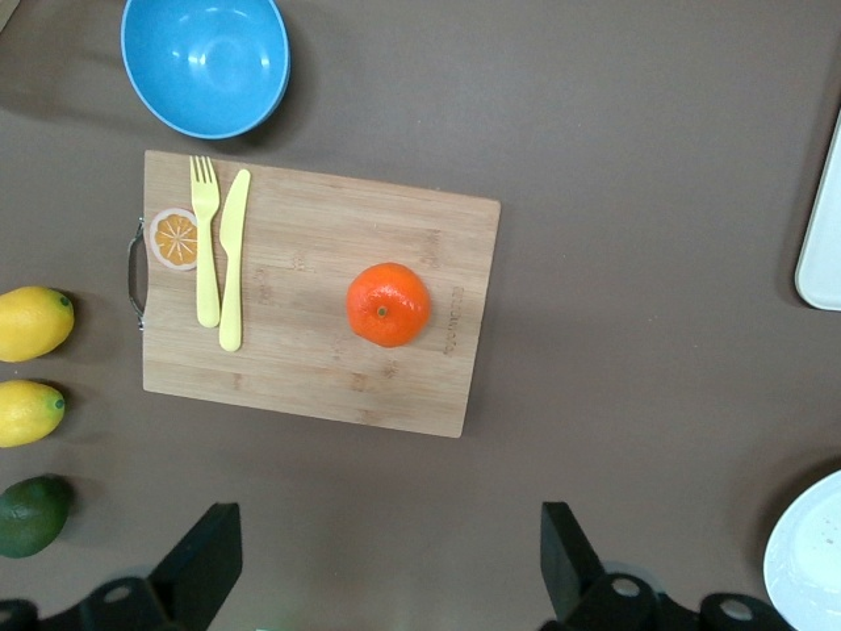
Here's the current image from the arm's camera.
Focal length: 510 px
Measured from the fingertips, the orange at <389, 305> is 27.3cm away.
